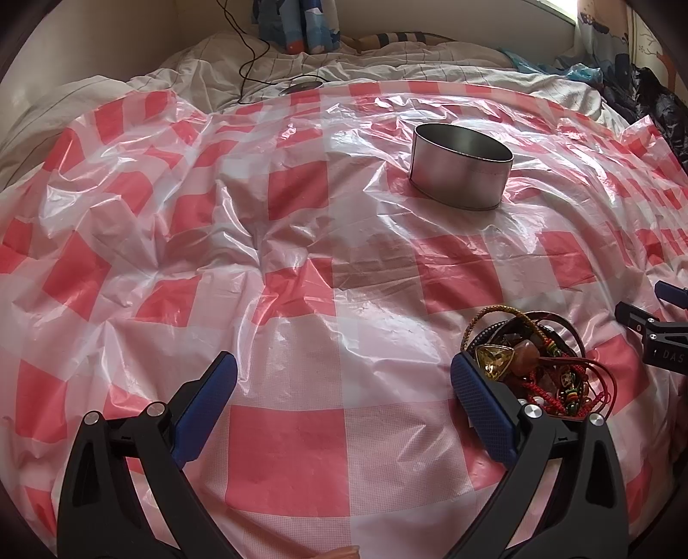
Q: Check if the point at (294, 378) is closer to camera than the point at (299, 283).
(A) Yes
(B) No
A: A
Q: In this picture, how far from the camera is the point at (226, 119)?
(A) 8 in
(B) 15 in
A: B
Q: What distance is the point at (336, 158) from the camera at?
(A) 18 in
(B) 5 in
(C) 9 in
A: C
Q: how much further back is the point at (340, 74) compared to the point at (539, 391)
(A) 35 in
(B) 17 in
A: B
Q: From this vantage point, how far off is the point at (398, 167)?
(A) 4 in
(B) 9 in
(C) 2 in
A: B
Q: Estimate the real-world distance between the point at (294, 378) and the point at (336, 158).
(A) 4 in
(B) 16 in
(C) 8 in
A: C
